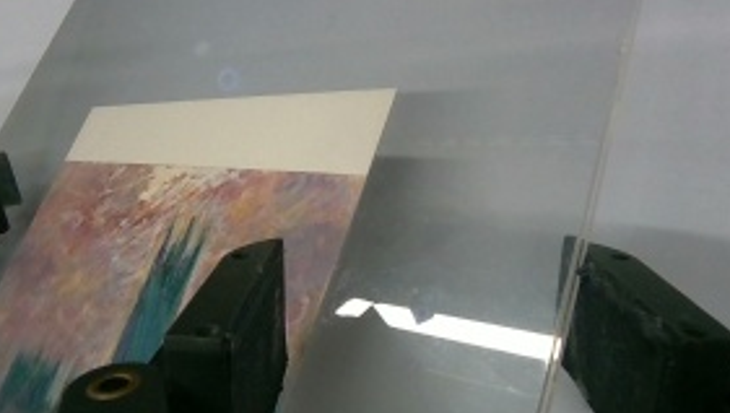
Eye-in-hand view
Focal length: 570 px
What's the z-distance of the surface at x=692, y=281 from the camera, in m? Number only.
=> 0.106
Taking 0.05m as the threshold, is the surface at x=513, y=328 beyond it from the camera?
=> Yes.
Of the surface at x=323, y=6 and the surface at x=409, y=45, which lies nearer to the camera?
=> surface at x=409, y=45
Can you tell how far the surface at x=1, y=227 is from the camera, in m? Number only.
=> 0.192
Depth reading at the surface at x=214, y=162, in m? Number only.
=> 0.149
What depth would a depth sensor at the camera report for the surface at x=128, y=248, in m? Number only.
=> 0.154
